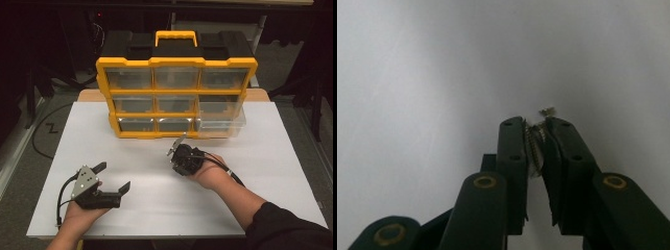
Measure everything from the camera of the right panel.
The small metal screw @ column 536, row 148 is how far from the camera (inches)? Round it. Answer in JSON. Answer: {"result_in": 4}
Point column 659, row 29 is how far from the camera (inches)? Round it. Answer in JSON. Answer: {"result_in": 5}
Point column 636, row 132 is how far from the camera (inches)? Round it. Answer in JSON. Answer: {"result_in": 5}
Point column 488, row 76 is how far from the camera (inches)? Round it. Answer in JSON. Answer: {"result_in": 5}
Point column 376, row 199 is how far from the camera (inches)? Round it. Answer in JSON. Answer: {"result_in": 4}
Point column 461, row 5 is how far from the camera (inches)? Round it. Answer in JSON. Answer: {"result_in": 5}
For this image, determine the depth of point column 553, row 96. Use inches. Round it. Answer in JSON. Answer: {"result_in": 5}
